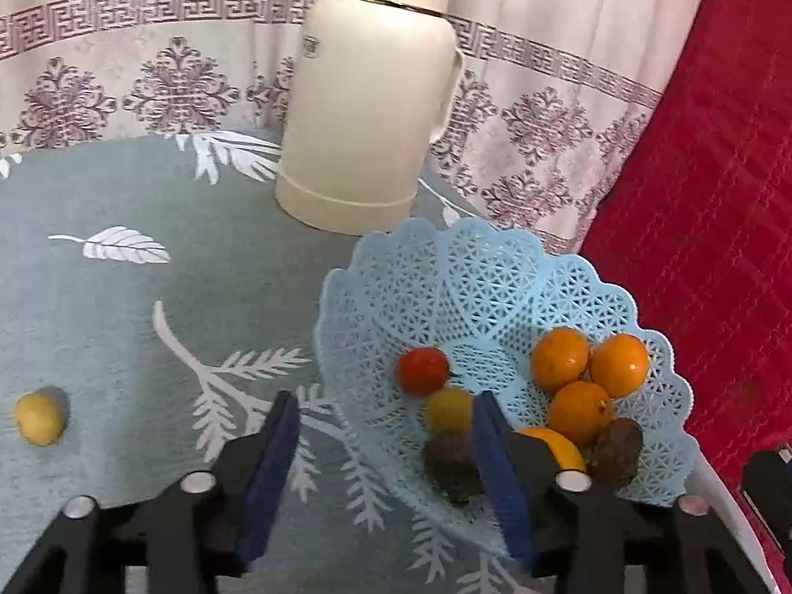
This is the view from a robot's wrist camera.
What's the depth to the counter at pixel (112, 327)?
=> approx. 207 mm
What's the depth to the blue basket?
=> approx. 278 mm
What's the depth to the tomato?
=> approx. 213 mm
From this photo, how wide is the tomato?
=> approx. 27 mm
